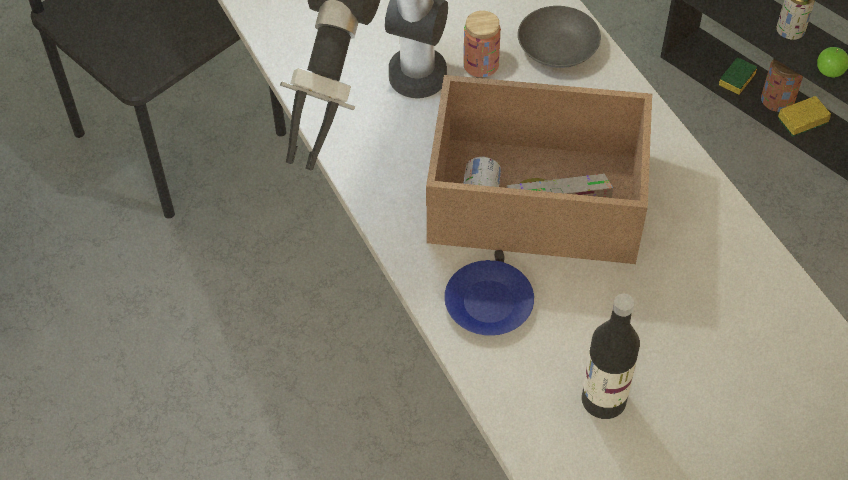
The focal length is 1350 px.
In terms of distance to the camera, which is greater: the point at 324,238 or the jar at 481,43?
point at 324,238
distance from camera to the bowl at 559,36, in m? Number only.
2.77
The plate at 489,297 — depth, in m? Number only.
2.40
Find the distance between the bottle at 611,362 and the camera. Report lengths in m. Number only.
2.11
